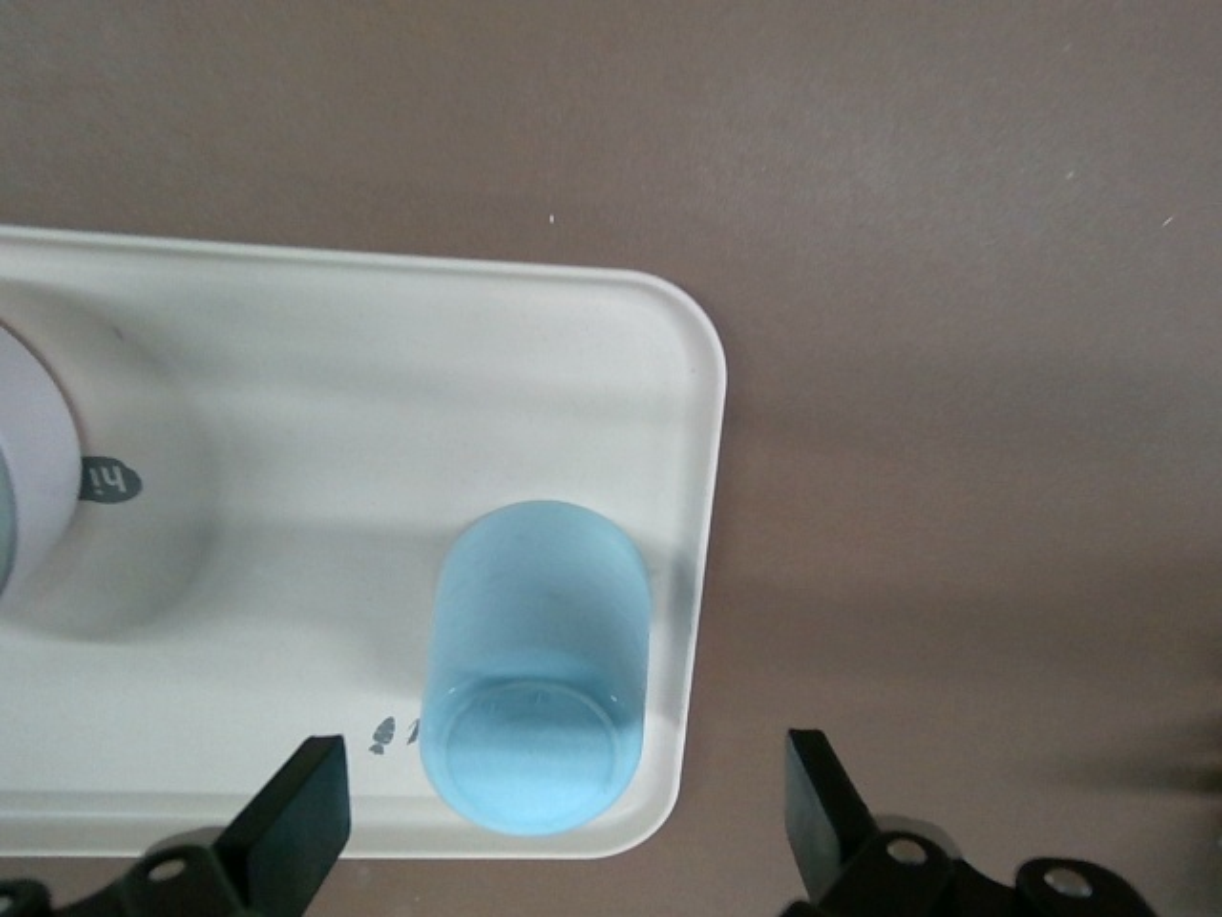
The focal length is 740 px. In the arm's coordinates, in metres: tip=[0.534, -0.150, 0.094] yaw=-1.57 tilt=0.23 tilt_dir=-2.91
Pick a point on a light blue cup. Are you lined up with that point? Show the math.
Light blue cup: at (531, 721)
Going straight down, the gripper lands at: (570, 725)
Error right in the picture ≈ -0.009 m
Error up in the picture ≈ 0.001 m
Picture right, in the arm's axes = (cos(yaw), sin(yaw)) = (cos(-1.57), sin(-1.57)) = (0.001, -1.000)
Picture up, in the arm's axes = (-sin(yaw), cos(yaw)) = (1.000, 0.001)
Move = error right × picture right + error up × picture up = -0.009 × (0.001, -1.000) + 0.001 × (1.000, 0.001) = (0.001, 0.009) m
New position = tip + move = (0.534, -0.150) + (0.001, 0.009) = (0.535, -0.141) m
Distance to move = √(0.001² + 0.009²) = 0.009 m
Lined up (within 0.02 m)? 0.009 < 0.02, so yes
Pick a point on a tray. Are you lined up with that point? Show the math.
Tray: at (298, 419)
Going straight down, the gripper lands at: (570, 725)
Error right in the picture ≈ -0.086 m
Error up in the picture ≈ 0.053 m
Picture right, in the arm's axes = (cos(yaw), sin(yaw)) = (cos(-1.57), sin(-1.57)) = (0.001, -1.000)
Picture up, in the arm's axes = (-sin(yaw), cos(yaw)) = (1.000, 0.001)
Move = error right × picture right + error up × picture up = -0.086 × (0.001, -1.000) + 0.053 × (1.000, 0.001) = (0.053, 0.086) m
New position = tip + move = (0.534, -0.150) + (0.053, 0.086) = (0.587, -0.064) m
Distance to move = √(0.053² + 0.086²) = 0.101 m
Lined up (within 0.02 m)? 0.101 ≥ 0.02, so no
